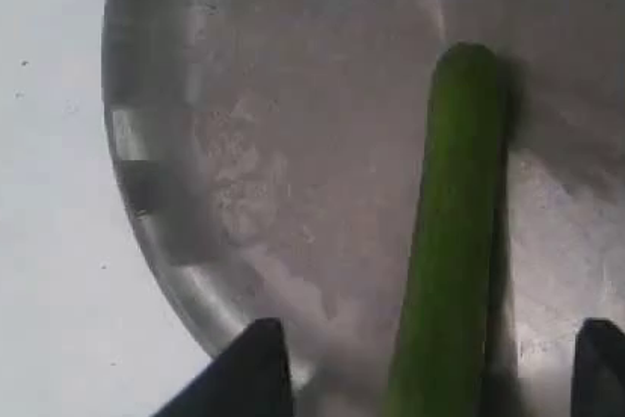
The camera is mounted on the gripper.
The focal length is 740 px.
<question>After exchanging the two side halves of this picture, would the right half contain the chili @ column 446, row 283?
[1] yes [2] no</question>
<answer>[2] no</answer>
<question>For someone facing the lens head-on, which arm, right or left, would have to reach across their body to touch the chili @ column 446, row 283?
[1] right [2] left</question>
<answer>[1] right</answer>
